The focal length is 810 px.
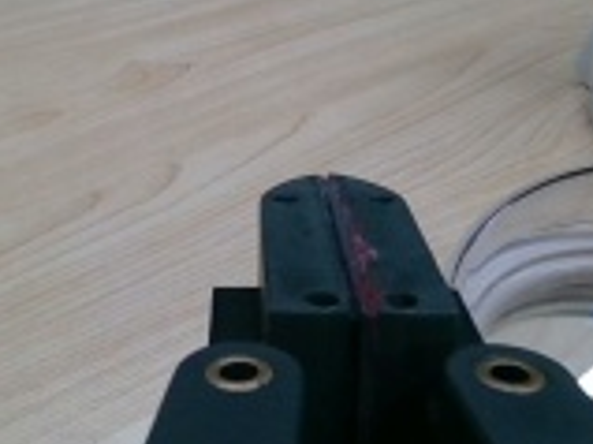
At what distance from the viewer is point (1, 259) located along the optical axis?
262 mm

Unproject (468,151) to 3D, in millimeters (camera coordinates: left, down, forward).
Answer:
(-69, -29, 335)

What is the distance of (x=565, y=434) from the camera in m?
0.065

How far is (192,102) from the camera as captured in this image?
344mm

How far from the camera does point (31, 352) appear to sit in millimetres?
235

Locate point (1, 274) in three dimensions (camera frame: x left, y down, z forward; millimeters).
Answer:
(95, 17, 257)

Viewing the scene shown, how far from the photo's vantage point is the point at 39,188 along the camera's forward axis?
291mm

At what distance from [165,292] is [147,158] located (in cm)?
7.3

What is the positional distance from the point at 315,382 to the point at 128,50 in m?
0.317

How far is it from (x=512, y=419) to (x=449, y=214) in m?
0.238

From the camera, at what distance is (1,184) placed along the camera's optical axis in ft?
0.955

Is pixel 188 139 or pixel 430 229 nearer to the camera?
pixel 430 229

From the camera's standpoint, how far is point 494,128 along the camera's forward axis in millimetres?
350

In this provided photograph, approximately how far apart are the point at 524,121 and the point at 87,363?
0.714ft

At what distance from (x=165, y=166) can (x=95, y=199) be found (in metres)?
0.032

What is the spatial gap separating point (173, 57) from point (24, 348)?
178 mm

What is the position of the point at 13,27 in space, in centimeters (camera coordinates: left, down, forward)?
(13.7, -9.3, 37.9)

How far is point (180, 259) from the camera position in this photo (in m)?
0.271

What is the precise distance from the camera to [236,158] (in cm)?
31.6
